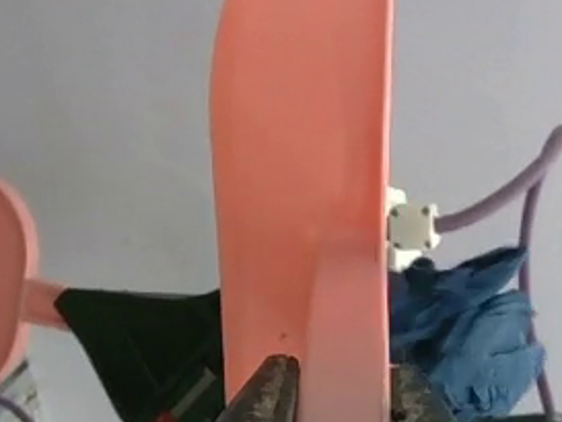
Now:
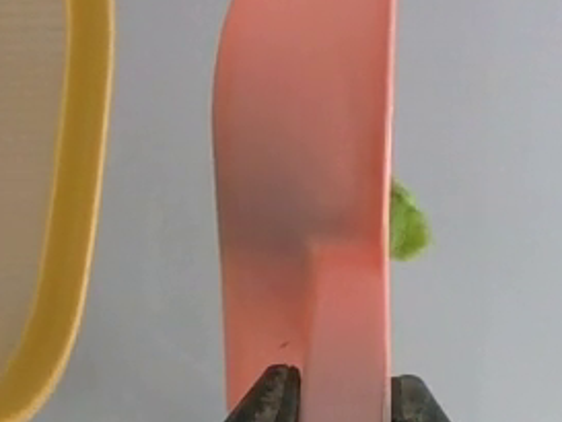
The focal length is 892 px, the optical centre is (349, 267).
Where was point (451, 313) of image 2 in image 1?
[488, 88]
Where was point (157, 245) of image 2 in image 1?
[147, 56]
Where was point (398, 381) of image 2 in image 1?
on the gripper
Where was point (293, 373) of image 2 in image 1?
on the gripper
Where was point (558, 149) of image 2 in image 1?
out of view
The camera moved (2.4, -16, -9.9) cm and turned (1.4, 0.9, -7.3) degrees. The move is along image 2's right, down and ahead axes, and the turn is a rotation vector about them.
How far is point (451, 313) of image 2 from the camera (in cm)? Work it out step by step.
Match in image 1: (488, 88)
Lens distortion: small
With the camera's turn undone = (488, 88) rotated by (-1.4, -0.9, 7.3) degrees = (493, 129)
Shift in y = 129 − 313 = -184 px
Pixels from centre = 129 − 267 = -138 px
Depth = (focal length × move down − pixels from centre × move ahead) ÷ shift = (892 × (-16) − (-138) × (-9.9)) ÷ (-184) = (-14272 − 1366.2) ÷ (-184) = -15638.2 ÷ (-184) = 85.0 cm
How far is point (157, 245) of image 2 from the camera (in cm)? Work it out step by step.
Match in image 1: (147, 56)
Lens distortion: small
With the camera's turn undone = (147, 56) rotated by (-1.4, -0.9, 7.3) degrees = (161, 53)
Shift in y = 53 − 245 = -192 px
Pixels from centre = 53 − 267 = -214 px
Depth = (focal length × move down − pixels from centre × move ahead) ÷ shift = (892 × (-16) − (-214) × (-9.9)) ÷ (-192) = (-14272 − 2118.6) ÷ (-192) = -16390.6 ÷ (-192) = 85.4 cm
